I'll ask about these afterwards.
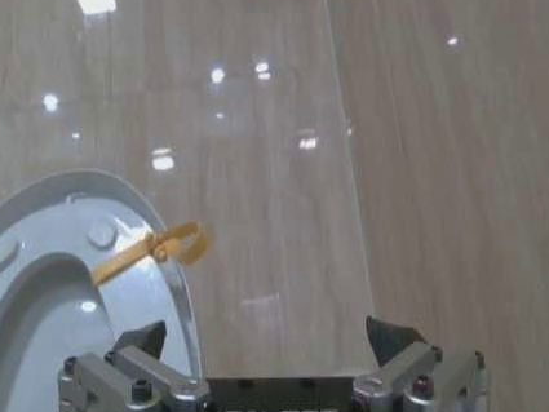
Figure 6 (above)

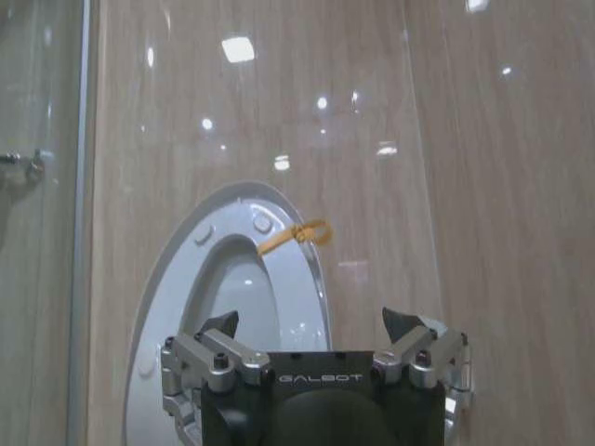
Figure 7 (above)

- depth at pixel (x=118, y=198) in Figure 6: 556 millimeters
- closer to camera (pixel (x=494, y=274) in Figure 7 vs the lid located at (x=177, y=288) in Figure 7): Pixel (x=494, y=274) in Figure 7
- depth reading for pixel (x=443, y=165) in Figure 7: 679 millimeters
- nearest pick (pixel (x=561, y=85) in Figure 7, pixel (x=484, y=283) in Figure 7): Pixel (x=561, y=85) in Figure 7
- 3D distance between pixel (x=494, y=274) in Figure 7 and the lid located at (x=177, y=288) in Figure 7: 567 millimeters
